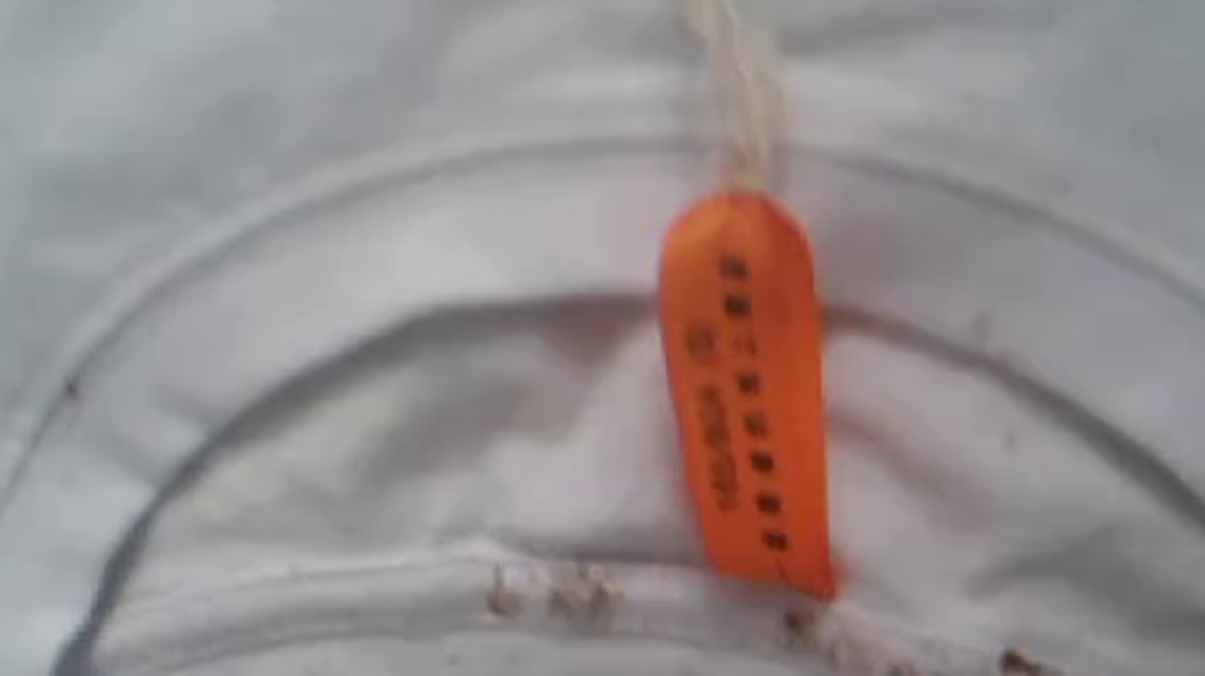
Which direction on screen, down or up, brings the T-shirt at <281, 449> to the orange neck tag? up
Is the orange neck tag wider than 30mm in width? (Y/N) N
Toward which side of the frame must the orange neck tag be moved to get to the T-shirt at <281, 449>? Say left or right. left
